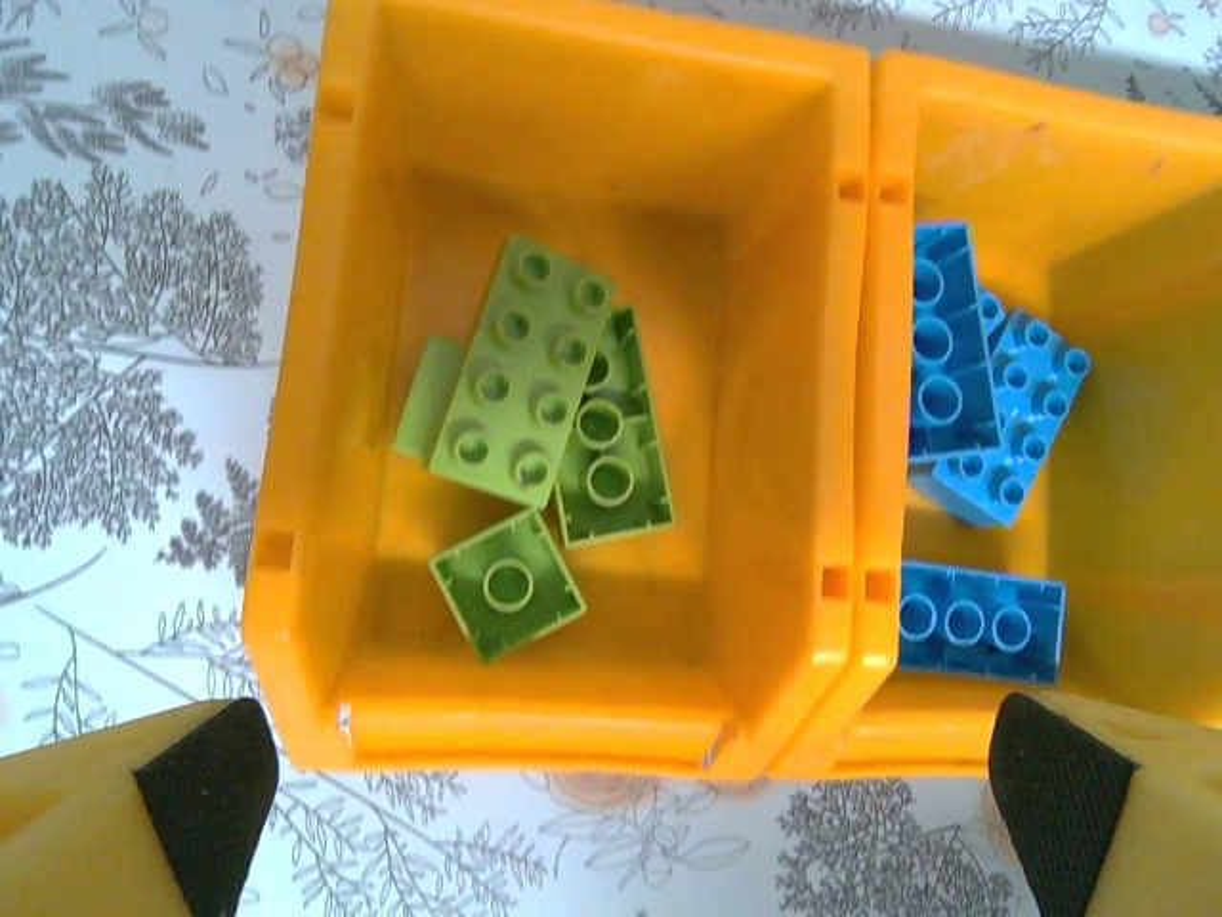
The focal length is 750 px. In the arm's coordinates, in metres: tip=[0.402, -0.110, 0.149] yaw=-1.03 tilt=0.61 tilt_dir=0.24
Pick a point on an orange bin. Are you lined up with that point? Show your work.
Orange bin: pixel (308, 478)
Spot straight below the gripper: (549, 641)
Offset right in the image: about -0.051 m
Offset up in the image: about 0.038 m
Image right, in the arm's axes = (cos(yaw), sin(yaw)) = (cos(-1.03), sin(-1.03)) = (0.515, -0.857)
Image up, in the arm's axes = (-sin(yaw), cos(yaw)) = (0.857, 0.515)
Move = offset right * image right + offset up * image up = -0.051 * (0.515, -0.857) + 0.038 * (0.857, 0.515) = (0.006, 0.063) m
Target = tip + move = (0.402, -0.110) + (0.006, 0.063) = (0.408, -0.047) m
Distance to move = sqrt(0.006^2 + 0.063^2) = 0.063 m
Lined up (within 0.02 m)? 0.063 >= 0.02, so no
